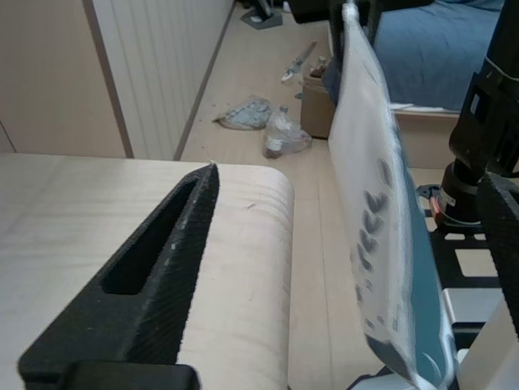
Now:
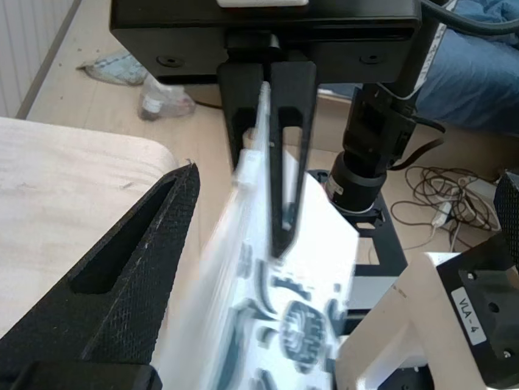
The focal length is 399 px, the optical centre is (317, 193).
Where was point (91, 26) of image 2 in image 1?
[222, 83]
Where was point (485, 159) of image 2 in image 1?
out of view
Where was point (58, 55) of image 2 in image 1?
[198, 113]
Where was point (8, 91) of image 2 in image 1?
[164, 146]
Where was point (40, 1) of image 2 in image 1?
[184, 71]
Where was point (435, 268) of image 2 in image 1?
out of view
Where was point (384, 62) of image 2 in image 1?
moved
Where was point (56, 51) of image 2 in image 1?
[197, 109]
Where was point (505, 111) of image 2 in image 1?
out of view
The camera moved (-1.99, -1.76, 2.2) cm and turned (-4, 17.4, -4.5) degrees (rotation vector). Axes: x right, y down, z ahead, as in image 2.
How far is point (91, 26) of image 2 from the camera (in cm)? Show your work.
Match in image 1: (222, 83)
Lens distortion: small
With the camera's turn undone = (222, 83) rotated by (4, -17.4, 4.5) degrees = (87, 22)
Disparity in x = 87 - 91 = -4 px, too small to triangulate
Depth ≈ 178.7 cm
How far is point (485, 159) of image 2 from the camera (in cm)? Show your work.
Match in image 1: out of view, so can't triangulate
Depth ≈ 194.2 cm
